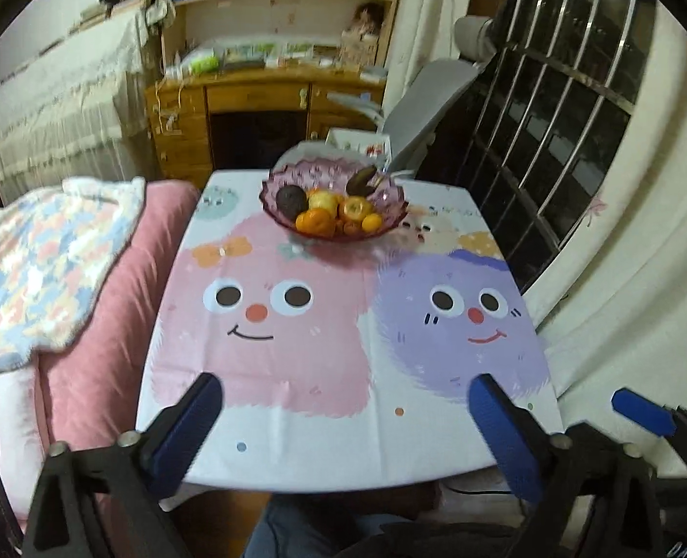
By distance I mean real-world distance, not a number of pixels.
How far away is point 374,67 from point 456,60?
2.078ft

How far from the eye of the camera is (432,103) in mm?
723

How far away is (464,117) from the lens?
3.236 feet

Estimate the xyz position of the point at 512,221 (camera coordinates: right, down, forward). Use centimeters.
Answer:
(48.6, -17.0, 75.2)

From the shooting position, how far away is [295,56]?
4.240 ft

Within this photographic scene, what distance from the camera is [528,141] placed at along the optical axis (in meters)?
0.654

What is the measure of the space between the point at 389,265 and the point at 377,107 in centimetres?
91.4

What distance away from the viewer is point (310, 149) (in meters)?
0.734

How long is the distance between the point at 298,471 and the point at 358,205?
443mm

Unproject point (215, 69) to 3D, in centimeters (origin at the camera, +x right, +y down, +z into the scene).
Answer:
(-64.7, -108.2, 115.2)

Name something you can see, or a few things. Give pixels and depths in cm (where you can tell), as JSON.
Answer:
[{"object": "table", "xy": [344, 429], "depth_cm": 35.3}, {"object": "yellow-red apple", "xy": [355, 207], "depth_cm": 53.8}, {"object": "wooden desk", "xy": [257, 104], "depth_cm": 119.2}, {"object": "dark brown avocado", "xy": [292, 199], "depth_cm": 50.6}, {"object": "yellow round fruit", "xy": [322, 201]}, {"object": "small orange citrus", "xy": [372, 224], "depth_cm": 51.7}]

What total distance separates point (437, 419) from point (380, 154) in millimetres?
995

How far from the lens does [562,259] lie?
41.1 centimetres

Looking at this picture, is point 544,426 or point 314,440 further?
point 544,426

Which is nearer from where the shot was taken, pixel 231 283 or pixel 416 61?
pixel 231 283

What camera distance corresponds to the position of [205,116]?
119.5cm

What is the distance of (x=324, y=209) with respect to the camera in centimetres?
46.2

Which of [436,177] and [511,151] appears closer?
[511,151]
